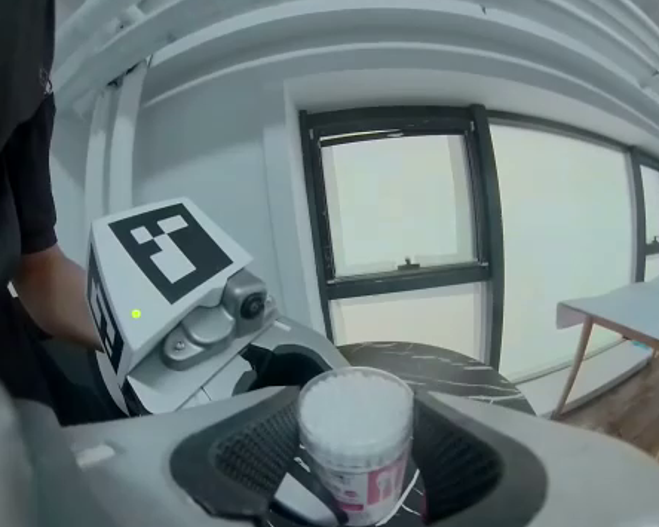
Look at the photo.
**Distance of the spot at (493, 215) from the lens, in cm?**
94.9

**Distance of the spot at (210, 159) from the lens, in cm?**
82.7

**Distance of the spot at (256, 336) from the lens, in cm?**
13.6

**Distance of the spot at (352, 449) from the lens, in cm?**
7.1

**Distance of the spot at (201, 118) from the lens, in cm?**
82.0

